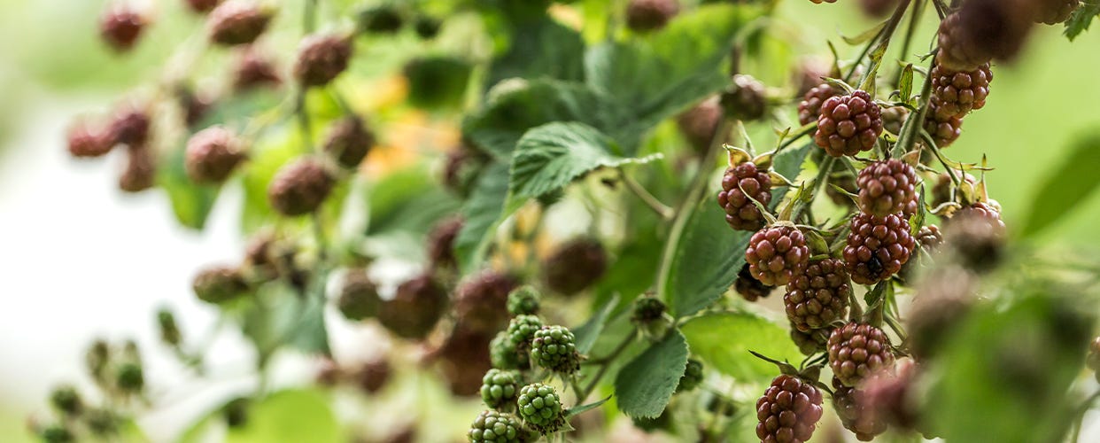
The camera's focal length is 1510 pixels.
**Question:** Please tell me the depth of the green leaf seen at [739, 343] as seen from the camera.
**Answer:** 19.3 inches

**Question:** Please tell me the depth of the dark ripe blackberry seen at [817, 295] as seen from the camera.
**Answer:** 15.9 inches

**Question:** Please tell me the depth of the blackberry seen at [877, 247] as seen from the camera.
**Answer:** 15.4 inches

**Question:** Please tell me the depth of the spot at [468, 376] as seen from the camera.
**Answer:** 24.6 inches

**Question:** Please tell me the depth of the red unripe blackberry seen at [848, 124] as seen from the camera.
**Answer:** 15.7 inches

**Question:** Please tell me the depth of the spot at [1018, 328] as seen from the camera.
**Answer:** 12.0 inches

